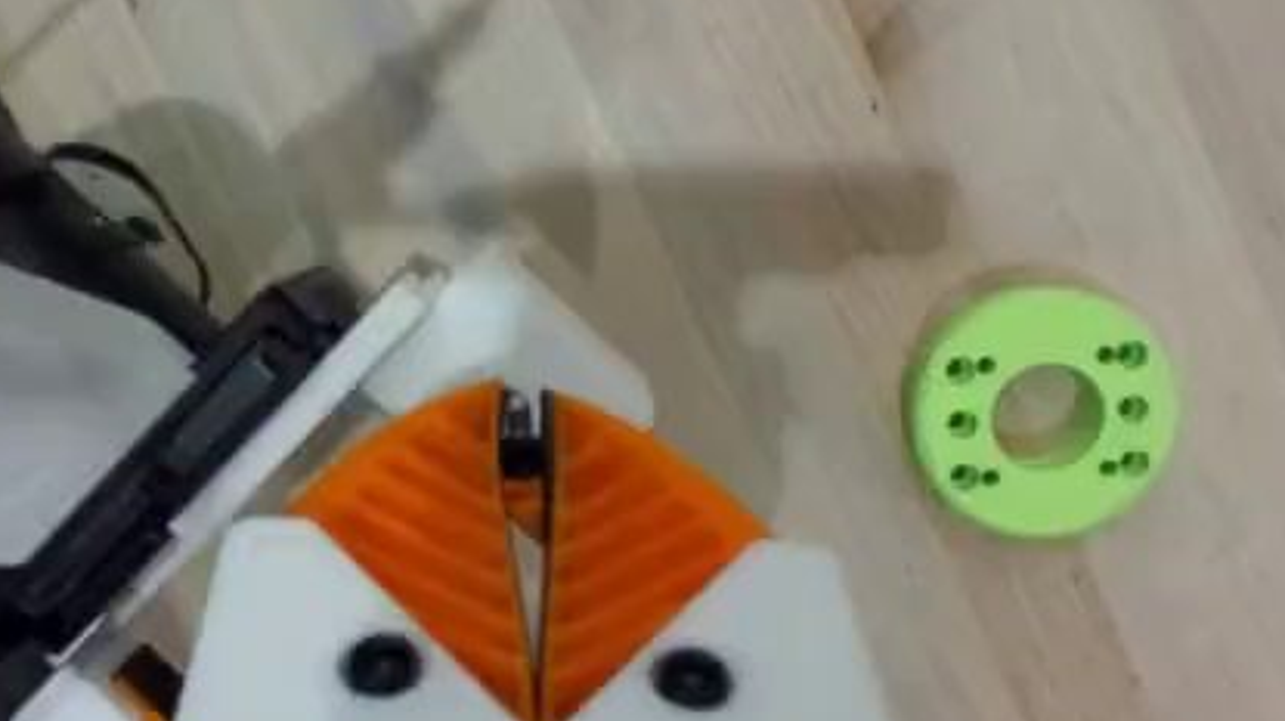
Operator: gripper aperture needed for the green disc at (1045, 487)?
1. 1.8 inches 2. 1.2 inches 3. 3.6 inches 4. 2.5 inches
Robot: 3.
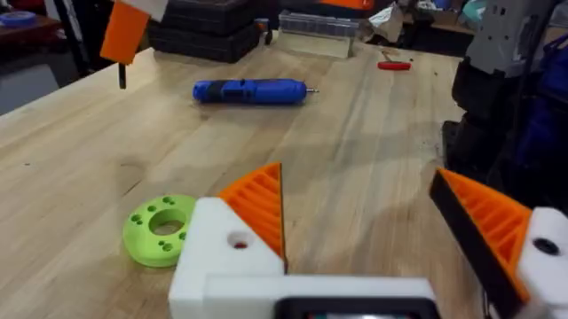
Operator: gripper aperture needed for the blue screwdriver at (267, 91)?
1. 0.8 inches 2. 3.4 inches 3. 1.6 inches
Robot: 3.
